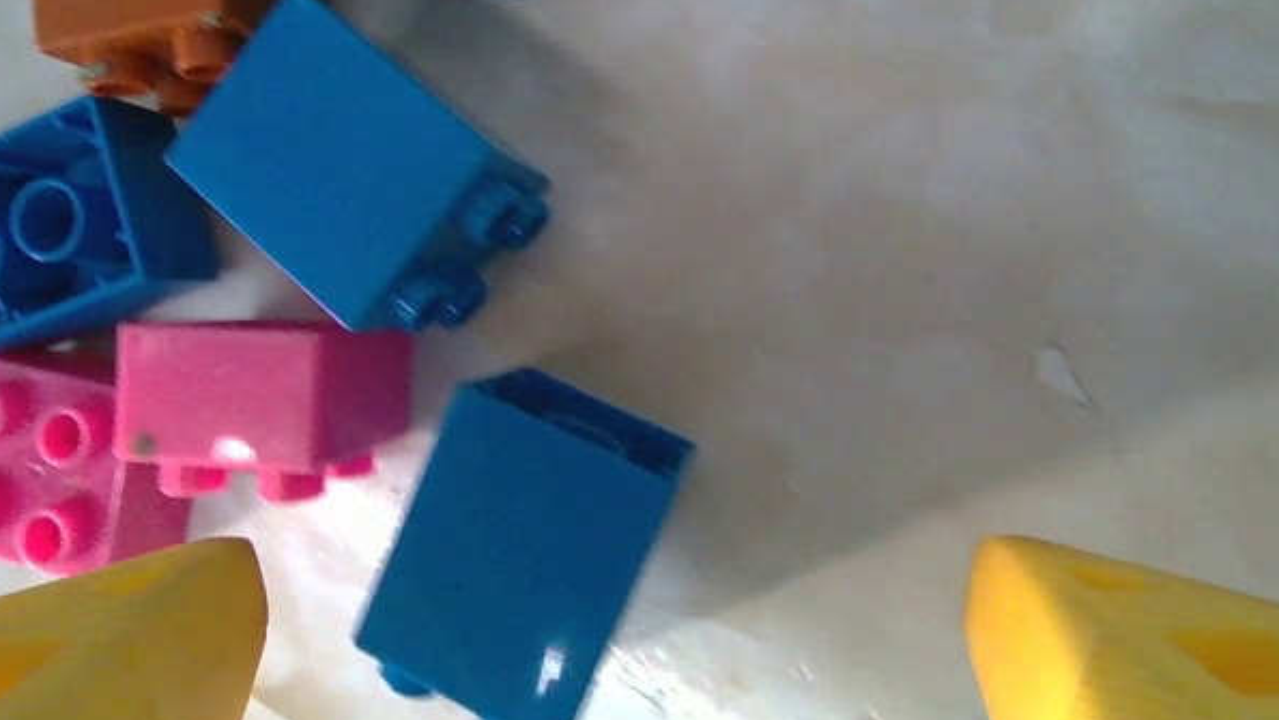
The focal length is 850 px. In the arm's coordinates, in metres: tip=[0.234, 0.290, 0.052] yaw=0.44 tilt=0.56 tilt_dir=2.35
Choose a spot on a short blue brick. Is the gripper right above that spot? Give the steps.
Short blue brick: at (547, 493)
Going straight down, the gripper lands at: (635, 550)
Error right in the image ≈ -0.011 m
Error up in the image ≈ 0.006 m
Image right, in the arm's axes = (cos(yaw), sin(yaw)) = (cos(0.44), sin(0.44)) = (0.905, 0.426)
Image up, in the arm's axes = (-sin(yaw), cos(yaw)) = (-0.426, 0.905)
Move = error right × image right + error up × image up = -0.011 × (0.905, 0.426) + 0.006 × (-0.426, 0.905) = (-0.013, 0.001) m
Target = tip + move = (0.234, 0.290) + (-0.013, 0.001) = (0.221, 0.291) m
Distance to move = √((-0.013)² + 0.001²) = 0.013 m
Lined up (within 0.02 m)? 0.013 < 0.02, so yes
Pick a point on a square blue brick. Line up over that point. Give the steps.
Square blue brick: at (345, 170)
Going straight down, the gripper lands at: (635, 550)
Error right in the image ≈ -0.040 m
Error up in the image ≈ 0.049 m
Image right, in the arm's axes = (cos(yaw), sin(yaw)) = (cos(0.44), sin(0.44)) = (0.905, 0.426)
Image up, in the arm's axes = (-sin(yaw), cos(yaw)) = (-0.426, 0.905)
Move = error right × image right + error up × image up = -0.040 × (0.905, 0.426) + 0.049 × (-0.426, 0.905) = (-0.057, 0.027) m
Target = tip + move = (0.234, 0.290) + (-0.057, 0.027) = (0.177, 0.317) m
Distance to move = √((-0.057)² + 0.027²) = 0.063 m
Already lined up (within 0.02 m)? 0.063 ≥ 0.02, so no
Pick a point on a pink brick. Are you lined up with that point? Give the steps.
Pink brick: at (293, 402)
Going straight down, the gripper lands at: (635, 550)
Error right in the image ≈ -0.047 m
Error up in the image ≈ 0.018 m
Image right, in the arm's axes = (cos(yaw), sin(yaw)) = (cos(0.44), sin(0.44)) = (0.905, 0.426)
Image up, in the arm's axes = (-sin(yaw), cos(yaw)) = (-0.426, 0.905)
Move = error right × image right + error up × image up = -0.047 × (0.905, 0.426) + 0.018 × (-0.426, 0.905) = (-0.050, -0.004) m
Target = tip + move = (0.234, 0.290) + (-0.050, -0.004) = (0.184, 0.286) m
Distance to move = √((-0.050)² + (-0.004)²) = 0.050 m
Lined up (within 0.02 m)? 0.050 ≥ 0.02, so no
